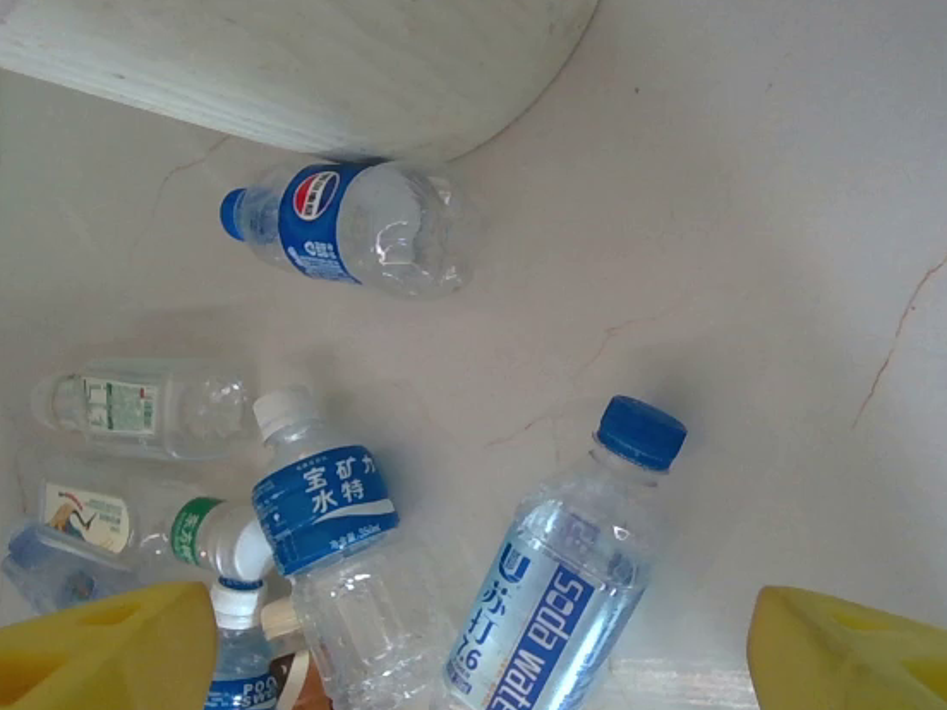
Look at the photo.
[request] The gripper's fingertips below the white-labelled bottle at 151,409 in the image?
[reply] yes
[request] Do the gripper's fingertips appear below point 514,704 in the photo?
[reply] no
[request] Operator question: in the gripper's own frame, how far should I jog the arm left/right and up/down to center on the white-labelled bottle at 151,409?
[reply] 17.5cm left, then 10.4cm down
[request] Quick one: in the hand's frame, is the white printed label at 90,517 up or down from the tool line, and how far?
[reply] 17.5cm down
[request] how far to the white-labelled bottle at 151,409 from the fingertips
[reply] 31.6cm
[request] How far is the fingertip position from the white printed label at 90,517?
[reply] 37.2cm
